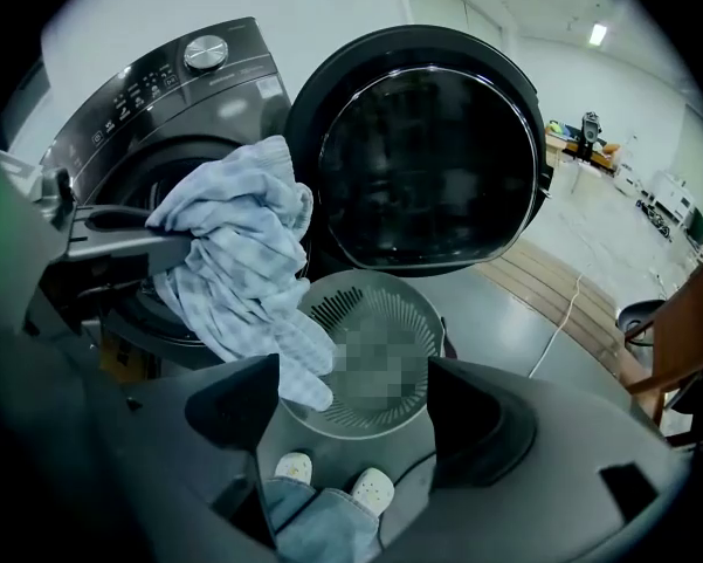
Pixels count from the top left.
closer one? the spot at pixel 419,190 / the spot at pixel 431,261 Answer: spot at pixel 419,190
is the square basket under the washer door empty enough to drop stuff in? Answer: It's round, not square; contents are blurred out
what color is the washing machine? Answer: Dark grey / black
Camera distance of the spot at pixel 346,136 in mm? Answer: 182
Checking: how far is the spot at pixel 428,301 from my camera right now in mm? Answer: 308
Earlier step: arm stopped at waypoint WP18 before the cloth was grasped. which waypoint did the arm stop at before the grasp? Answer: WP18
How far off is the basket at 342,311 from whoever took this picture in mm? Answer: 534
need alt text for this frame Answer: A gripper holds a blue checked cloth in front of an open front-load washer.
